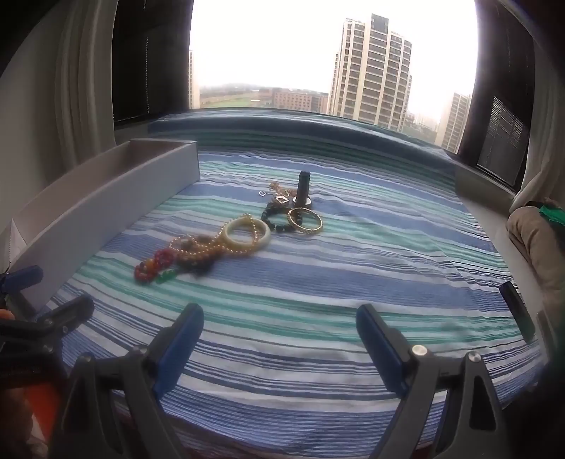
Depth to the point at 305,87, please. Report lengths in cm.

Around 69.2 cm.

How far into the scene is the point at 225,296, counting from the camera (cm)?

It's 26.6 cm away.

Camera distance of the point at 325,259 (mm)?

The camera is 331 mm from the point at 325,259.

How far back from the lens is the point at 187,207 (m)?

I'd say 0.405 m.

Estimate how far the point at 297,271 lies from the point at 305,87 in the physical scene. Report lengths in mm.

761 mm

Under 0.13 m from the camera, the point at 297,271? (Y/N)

N

